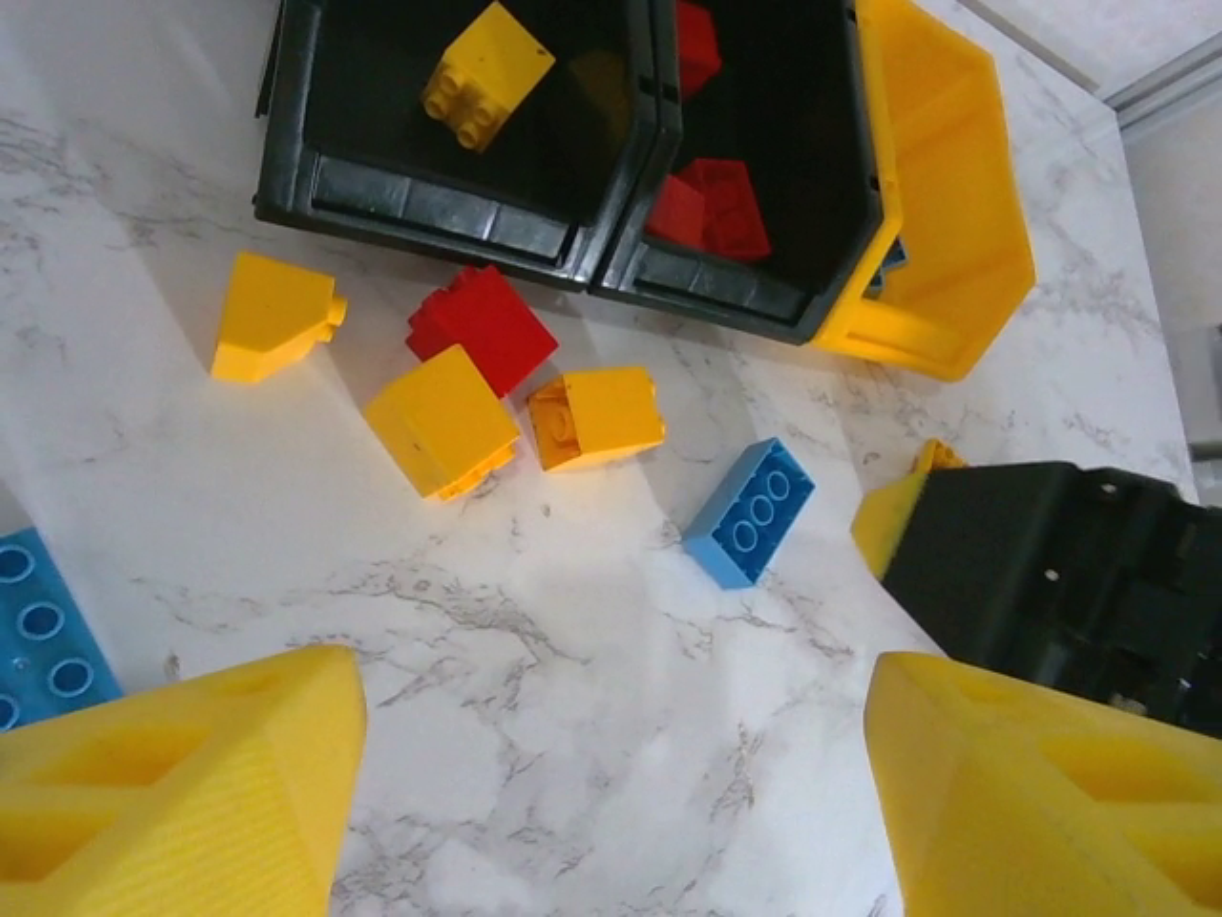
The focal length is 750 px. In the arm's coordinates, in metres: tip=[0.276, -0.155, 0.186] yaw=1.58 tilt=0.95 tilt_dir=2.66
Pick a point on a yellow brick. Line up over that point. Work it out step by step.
Yellow brick: pixel (440, 419)
Where the gripper would land: (313, 676)
Error right in the image ≈ 0.024 m
Error up in the image ≈ 0.082 m
Image right, in the arm's axes = (cos(yaw), sin(yaw)) = (cos(1.58), sin(1.58)) = (-0.009, 1.000)
Image up, in the arm's axes = (-sin(yaw), cos(yaw)) = (-1.000, -0.009)
Move = error right * image right + error up * image up = 0.024 * (-0.009, 1.000) + 0.082 * (-1.000, -0.009) = (-0.082, 0.023) m
Goal = tip + move = (0.276, -0.155) + (-0.082, 0.023) = (0.194, -0.132) m
Length of the move = sqrt((-0.082)^2 + 0.023^2) = 0.085 m
Already lined up (within 0.02 m)? 0.085 >= 0.02, so no
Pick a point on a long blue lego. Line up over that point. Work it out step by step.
Long blue lego: pixel (749, 514)
Where the gripper would land: (313, 676)
Error right in the image ≈ 0.167 m
Error up in the image ≈ 0.068 m
Image right, in the arm's axes = (cos(yaw), sin(yaw)) = (cos(1.58), sin(1.58)) = (-0.009, 1.000)
Image up, in the arm's axes = (-sin(yaw), cos(yaw)) = (-1.000, -0.009)
Move = error right * image right + error up * image up = 0.167 * (-0.009, 1.000) + 0.068 * (-1.000, -0.009) = (-0.070, 0.166) m
Goal = tip + move = (0.276, -0.155) + (-0.070, 0.166) = (0.206, 0.011) m
Length of the move = sqrt((-0.070)^2 + 0.166^2) = 0.180 m
Already lined up (within 0.02 m)? 0.180 >= 0.02, so no
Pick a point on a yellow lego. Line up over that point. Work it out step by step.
Yellow lego: pixel (493, 62)
Where the gripper would land: (313, 676)
Error right in the image ≈ 0.031 m
Error up in the image ≈ 0.227 m
Image right, in the arm's axes = (cos(yaw), sin(yaw)) = (cos(1.58), sin(1.58)) = (-0.009, 1.000)
Image up, in the arm's axes = (-sin(yaw), cos(yaw)) = (-1.000, -0.009)
Move = error right * image right + error up * image up = 0.031 * (-0.009, 1.000) + 0.227 * (-1.000, -0.009) = (-0.227, 0.029) m
Goal = tip + move = (0.276, -0.155) + (-0.227, 0.029) = (0.049, -0.126) m
Length of the move = sqrt((-0.227)^2 + 0.029^2) = 0.229 m
Already lined up (within 0.02 m)? 0.229 >= 0.02, so no
